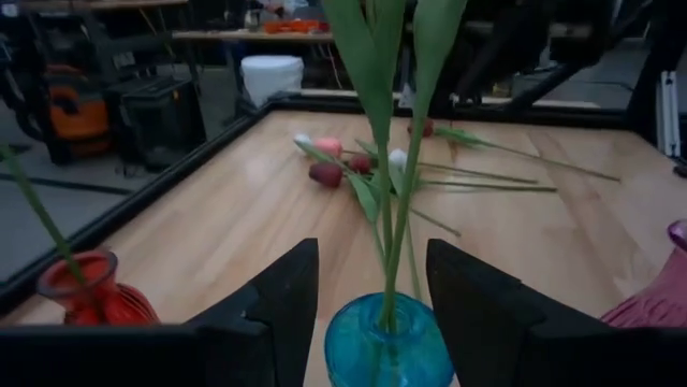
Pixel (x=330, y=111) is how far from the camera? Give it in inches. Just the number. -> 30.4
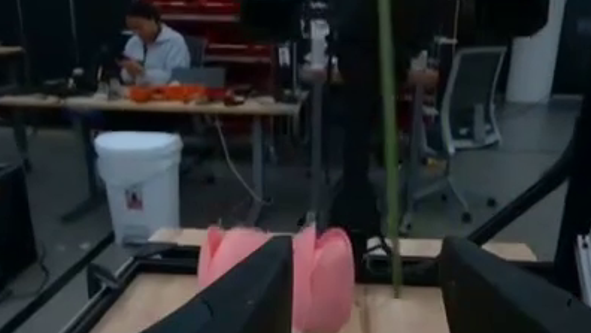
Pixel (x=288, y=103) is how far from the camera? Give it in inches. Just the number. -> 118.5
